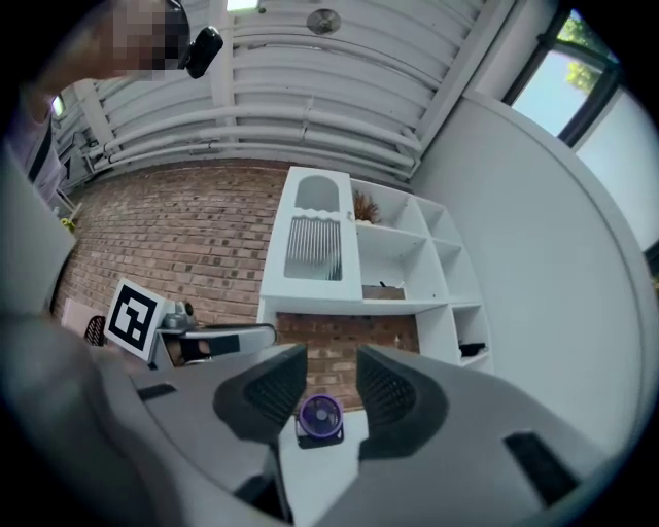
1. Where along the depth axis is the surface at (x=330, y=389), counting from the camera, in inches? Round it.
23 inches
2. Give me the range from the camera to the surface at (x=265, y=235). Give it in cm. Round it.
85 centimeters
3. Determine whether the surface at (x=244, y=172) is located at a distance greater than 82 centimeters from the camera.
Yep
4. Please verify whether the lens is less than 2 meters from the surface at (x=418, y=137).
Yep
